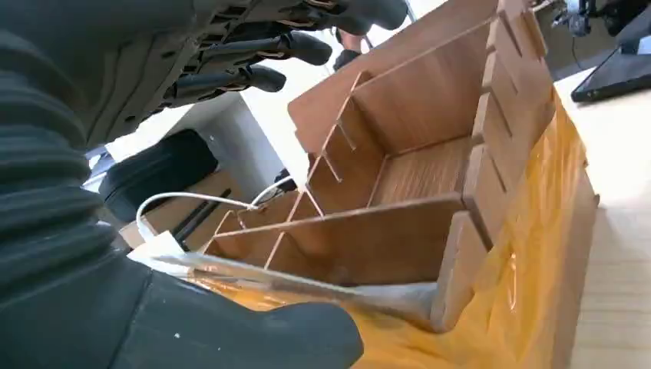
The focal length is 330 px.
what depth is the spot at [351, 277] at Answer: 6.1 inches.
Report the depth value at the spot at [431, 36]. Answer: 7.6 inches.
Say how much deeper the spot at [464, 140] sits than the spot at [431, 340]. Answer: 4.1 inches.
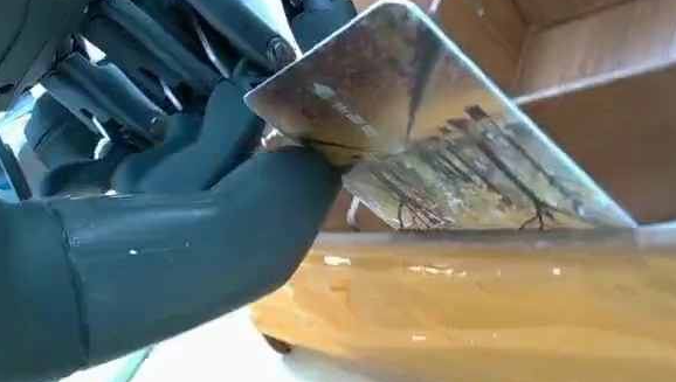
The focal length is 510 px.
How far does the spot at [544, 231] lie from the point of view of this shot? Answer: 3.6 inches.
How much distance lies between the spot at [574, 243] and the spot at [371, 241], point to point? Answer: 2.0 inches.
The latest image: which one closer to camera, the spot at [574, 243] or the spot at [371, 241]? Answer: The spot at [574, 243].
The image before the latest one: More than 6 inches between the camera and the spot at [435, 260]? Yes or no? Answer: No.
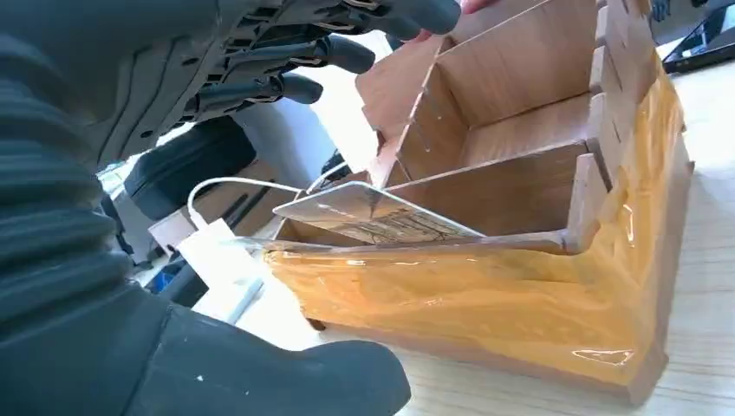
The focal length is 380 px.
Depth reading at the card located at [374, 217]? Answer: 4.7 inches.
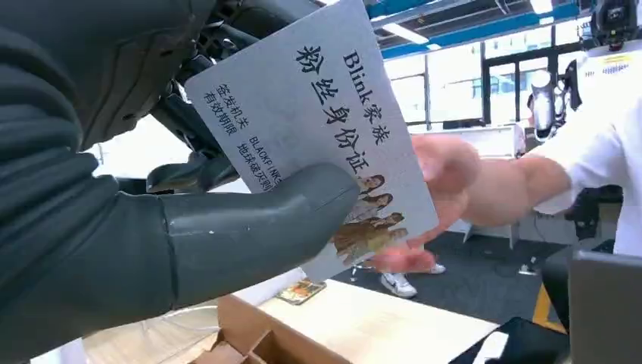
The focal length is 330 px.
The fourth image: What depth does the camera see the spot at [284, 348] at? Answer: 10.2 inches.
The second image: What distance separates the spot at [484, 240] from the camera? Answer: 3.9 inches.
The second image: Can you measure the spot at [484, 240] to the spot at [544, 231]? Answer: 0.5 inches.
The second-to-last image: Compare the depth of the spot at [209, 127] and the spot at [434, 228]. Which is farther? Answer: The spot at [209, 127].
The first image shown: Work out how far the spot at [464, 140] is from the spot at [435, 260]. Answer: 3.8 inches.
